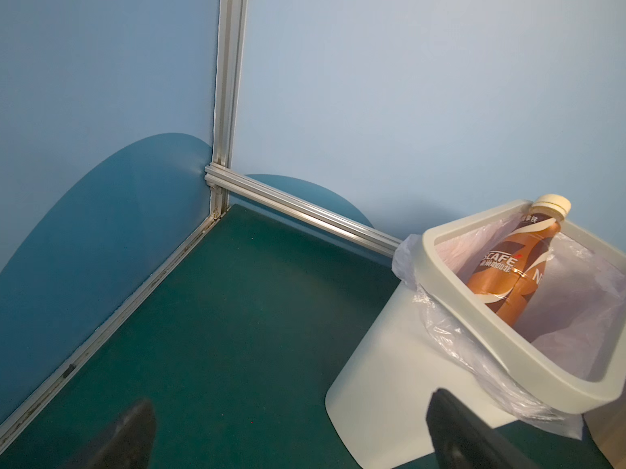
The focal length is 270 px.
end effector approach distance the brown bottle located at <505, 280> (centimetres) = 17.6
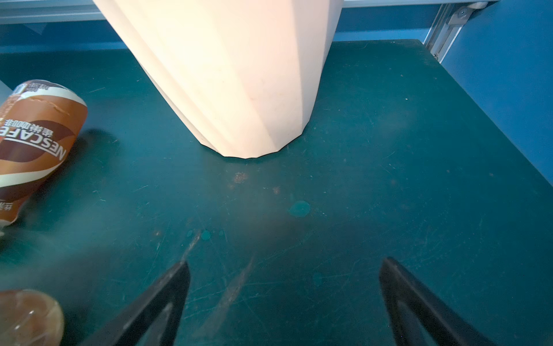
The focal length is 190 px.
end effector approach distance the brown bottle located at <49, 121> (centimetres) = 13.3
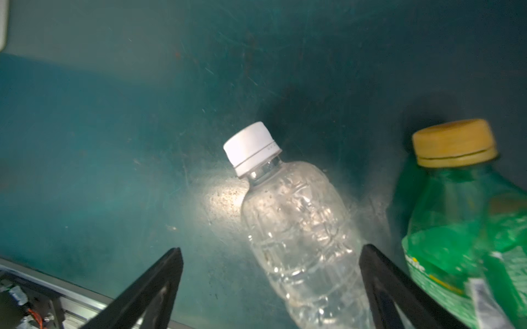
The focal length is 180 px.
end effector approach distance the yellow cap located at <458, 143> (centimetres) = 2.2
